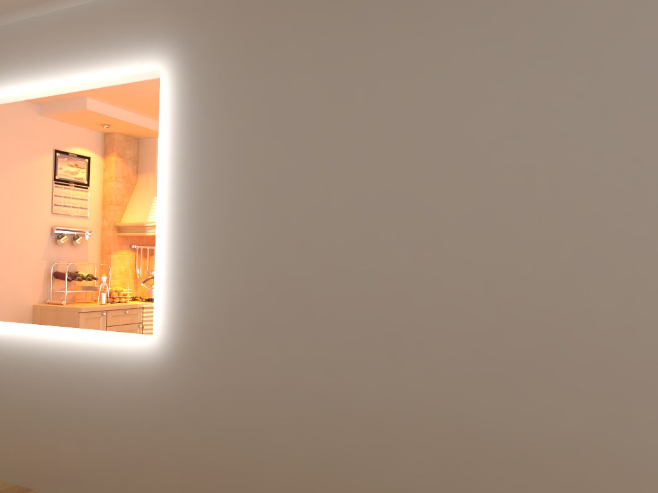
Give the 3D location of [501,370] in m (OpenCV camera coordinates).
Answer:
(0.64, 0.46, 2.10)

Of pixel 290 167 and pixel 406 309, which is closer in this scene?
pixel 406 309

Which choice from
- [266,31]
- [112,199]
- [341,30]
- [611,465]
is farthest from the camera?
[112,199]

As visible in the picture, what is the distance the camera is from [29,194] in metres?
5.12

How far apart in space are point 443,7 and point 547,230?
972mm

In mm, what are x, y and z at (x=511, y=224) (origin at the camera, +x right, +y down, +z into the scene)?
(677, -80, 2110)

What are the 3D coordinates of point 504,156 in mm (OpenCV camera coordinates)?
(657, -335, 2130)

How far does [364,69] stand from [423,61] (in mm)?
256

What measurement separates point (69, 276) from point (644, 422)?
4.79 metres

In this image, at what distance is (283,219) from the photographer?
254cm

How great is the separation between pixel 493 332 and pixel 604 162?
717 millimetres

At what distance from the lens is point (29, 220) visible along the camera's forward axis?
16.8ft

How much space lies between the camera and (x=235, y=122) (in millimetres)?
2672

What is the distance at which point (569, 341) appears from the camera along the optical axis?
2008 mm

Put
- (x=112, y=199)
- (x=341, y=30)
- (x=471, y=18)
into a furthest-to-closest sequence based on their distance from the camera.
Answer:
(x=112, y=199) → (x=341, y=30) → (x=471, y=18)

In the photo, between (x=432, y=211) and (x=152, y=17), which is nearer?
(x=432, y=211)

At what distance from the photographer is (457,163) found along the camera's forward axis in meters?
2.21

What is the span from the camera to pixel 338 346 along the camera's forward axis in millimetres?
2395

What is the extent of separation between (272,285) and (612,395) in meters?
1.40

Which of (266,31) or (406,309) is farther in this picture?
(266,31)

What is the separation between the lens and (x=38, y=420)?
317 cm

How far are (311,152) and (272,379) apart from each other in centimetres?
102

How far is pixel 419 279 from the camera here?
226cm
